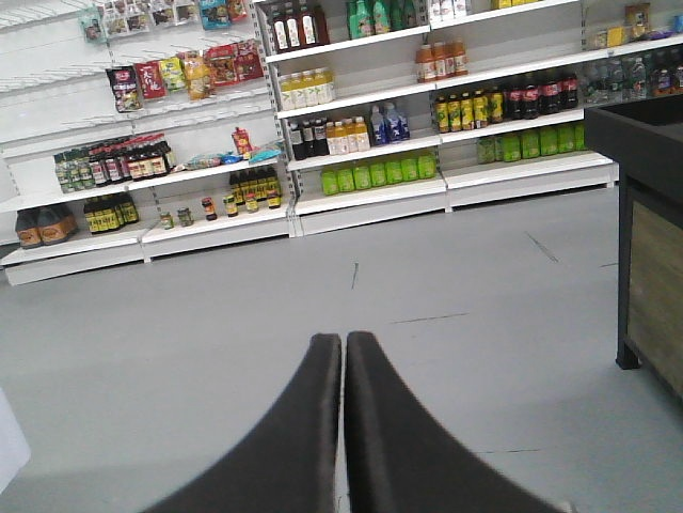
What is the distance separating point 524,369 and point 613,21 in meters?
2.336

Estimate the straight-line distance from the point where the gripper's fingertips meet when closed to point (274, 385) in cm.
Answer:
169.7

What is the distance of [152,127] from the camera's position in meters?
3.275

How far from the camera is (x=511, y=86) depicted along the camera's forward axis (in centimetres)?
301.2

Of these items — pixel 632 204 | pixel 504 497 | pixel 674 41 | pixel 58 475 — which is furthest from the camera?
pixel 674 41

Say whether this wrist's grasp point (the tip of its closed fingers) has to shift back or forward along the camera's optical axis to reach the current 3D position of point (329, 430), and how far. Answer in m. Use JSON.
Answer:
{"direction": "back", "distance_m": 0.042}

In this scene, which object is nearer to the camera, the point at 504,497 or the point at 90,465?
the point at 504,497

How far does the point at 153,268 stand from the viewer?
303.7 cm

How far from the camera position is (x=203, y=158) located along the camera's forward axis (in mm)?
3177

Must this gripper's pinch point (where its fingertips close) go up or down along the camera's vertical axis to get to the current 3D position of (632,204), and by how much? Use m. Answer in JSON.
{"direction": "up", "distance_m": 0.121}

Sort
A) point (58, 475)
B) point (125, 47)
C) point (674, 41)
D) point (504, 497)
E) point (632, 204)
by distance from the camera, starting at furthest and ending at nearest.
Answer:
point (125, 47), point (674, 41), point (58, 475), point (632, 204), point (504, 497)

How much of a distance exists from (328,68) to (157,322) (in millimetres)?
1722

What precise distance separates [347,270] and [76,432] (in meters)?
1.280

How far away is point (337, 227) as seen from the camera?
3070 millimetres

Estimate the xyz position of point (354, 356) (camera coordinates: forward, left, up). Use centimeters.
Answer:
(10.3, -0.3, -2.3)

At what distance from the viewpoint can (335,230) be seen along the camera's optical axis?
306.5 centimetres

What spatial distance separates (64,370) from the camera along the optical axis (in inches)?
82.77

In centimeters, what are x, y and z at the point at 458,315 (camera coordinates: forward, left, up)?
(194.6, -43.5, -27.5)

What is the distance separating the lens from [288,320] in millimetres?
2147

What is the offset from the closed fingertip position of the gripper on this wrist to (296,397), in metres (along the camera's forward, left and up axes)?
(-0.033, 0.007, 0.004)

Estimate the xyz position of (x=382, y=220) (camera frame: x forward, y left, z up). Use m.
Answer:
(3.059, -0.246, 0.119)

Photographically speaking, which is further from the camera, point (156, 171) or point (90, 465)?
point (156, 171)

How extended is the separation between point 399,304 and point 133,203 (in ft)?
6.956

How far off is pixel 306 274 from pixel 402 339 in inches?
32.02

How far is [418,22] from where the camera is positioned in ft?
9.744

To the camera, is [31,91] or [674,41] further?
[31,91]

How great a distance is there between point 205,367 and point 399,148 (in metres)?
1.645
